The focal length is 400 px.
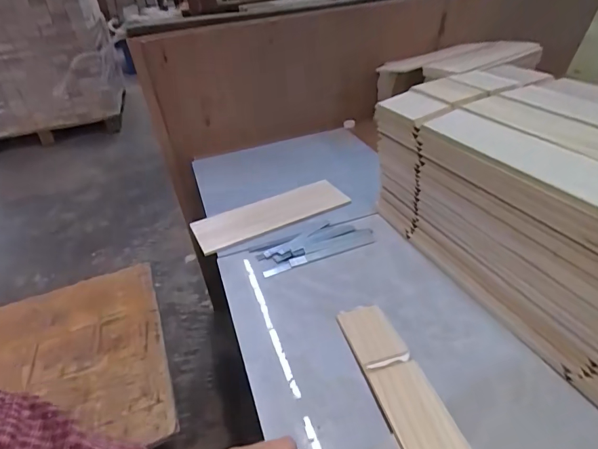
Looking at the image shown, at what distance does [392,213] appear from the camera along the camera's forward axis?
68.2 centimetres

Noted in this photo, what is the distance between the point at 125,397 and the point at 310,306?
44.5 cm

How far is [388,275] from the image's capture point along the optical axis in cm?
57.7

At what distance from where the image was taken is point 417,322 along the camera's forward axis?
51.5 cm

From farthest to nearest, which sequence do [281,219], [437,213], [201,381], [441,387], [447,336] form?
[201,381]
[281,219]
[437,213]
[447,336]
[441,387]

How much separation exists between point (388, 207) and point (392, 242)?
74 mm

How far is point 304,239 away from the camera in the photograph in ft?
2.15

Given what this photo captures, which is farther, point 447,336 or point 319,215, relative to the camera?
point 319,215

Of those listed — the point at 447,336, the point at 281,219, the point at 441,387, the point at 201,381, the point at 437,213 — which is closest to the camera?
the point at 441,387

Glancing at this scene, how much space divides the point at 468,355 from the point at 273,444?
0.820ft

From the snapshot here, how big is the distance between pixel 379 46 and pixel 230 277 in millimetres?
665

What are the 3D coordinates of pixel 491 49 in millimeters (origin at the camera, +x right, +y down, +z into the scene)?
(466, -425, 972)

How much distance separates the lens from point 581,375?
0.40 m

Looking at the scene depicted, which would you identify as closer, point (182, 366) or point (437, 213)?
point (437, 213)

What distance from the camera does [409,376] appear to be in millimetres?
426

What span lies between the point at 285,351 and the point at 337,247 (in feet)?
0.68

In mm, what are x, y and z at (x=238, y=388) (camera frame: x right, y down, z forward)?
(-183, 496, 1209)

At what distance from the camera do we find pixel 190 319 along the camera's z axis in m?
1.49

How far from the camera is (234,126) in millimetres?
1063

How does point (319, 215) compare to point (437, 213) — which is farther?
point (319, 215)

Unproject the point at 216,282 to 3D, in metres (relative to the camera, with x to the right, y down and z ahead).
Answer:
(-0.276, 0.194, 1.342)

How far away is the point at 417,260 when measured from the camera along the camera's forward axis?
60.6 centimetres

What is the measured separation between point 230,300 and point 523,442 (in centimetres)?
37.9
